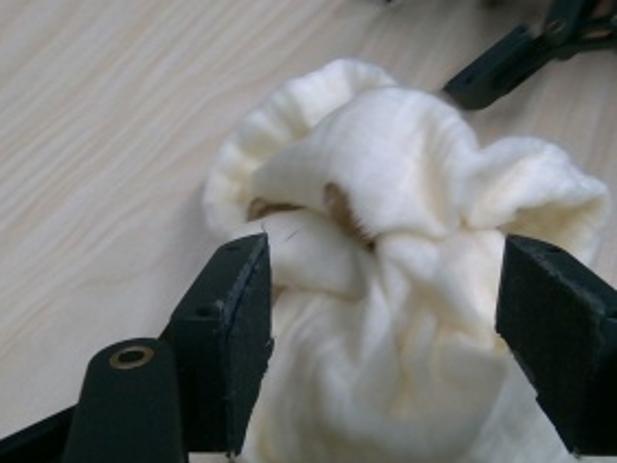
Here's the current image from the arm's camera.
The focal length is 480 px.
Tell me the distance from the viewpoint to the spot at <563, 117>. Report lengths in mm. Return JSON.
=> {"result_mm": 221}
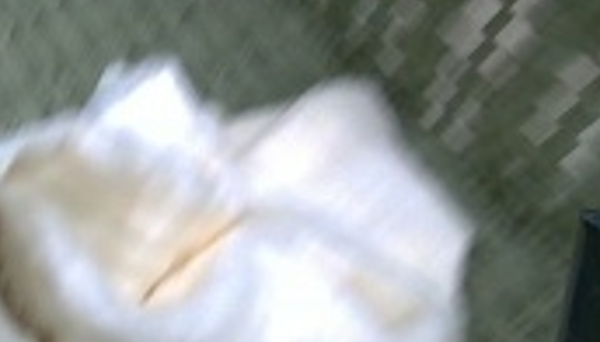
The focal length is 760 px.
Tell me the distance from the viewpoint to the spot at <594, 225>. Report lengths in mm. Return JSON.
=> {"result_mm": 94}
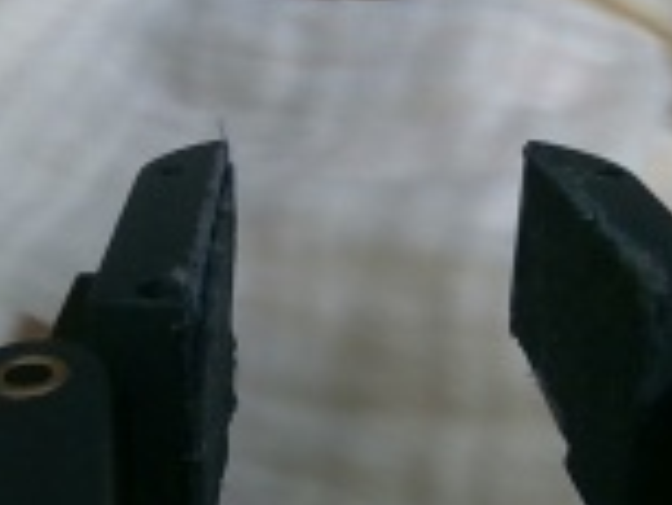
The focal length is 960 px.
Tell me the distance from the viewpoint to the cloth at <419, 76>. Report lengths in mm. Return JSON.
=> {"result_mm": 161}
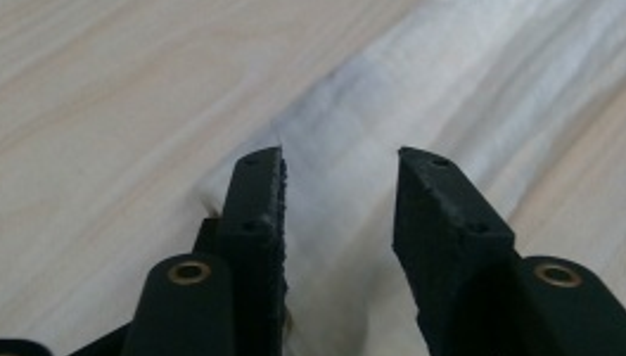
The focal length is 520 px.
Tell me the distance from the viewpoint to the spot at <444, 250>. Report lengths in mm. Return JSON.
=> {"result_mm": 82}
